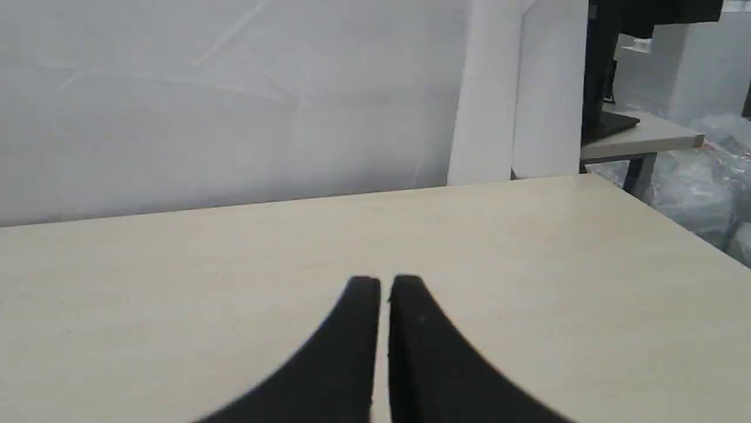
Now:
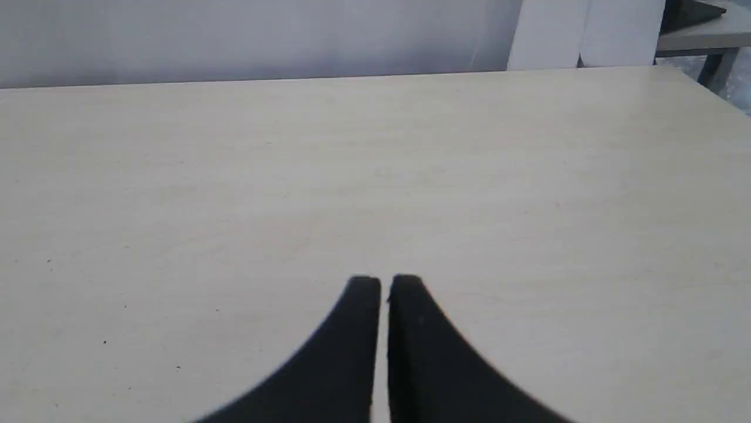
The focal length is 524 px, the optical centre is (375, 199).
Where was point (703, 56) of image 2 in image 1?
[626, 161]
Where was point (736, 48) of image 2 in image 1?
[653, 153]
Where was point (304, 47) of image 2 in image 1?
[256, 173]
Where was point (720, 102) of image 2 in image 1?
[642, 205]
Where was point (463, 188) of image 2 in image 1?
hidden
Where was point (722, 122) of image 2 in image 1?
[645, 224]
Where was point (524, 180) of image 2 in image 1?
[469, 291]
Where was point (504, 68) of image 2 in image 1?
[445, 183]
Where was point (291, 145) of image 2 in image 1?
[243, 270]
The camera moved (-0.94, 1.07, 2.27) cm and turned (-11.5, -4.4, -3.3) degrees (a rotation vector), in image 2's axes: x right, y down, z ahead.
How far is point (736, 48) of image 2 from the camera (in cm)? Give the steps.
Match in image 1: (653, 153)
Lens distortion: small
With the camera's turn undone = (653, 153) rotated by (11.5, 4.4, 3.3) degrees = (724, 58)
Shift in x = 724 − 736 = -12 px
Pixels from centre = 724 − 375 = 349 px
Depth = (focal length × move right − pixels from centre × move ahead) / shift = (524 × (-0.94) − 349 × 2.27) / (-12) = (-492.56 − 792.23) / (-12) = -1284.79 / (-12) = 107.1 cm
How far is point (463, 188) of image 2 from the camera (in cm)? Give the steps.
Match in image 1: hidden, so can't triangulate
Depth by eye ≈ 48.4 cm
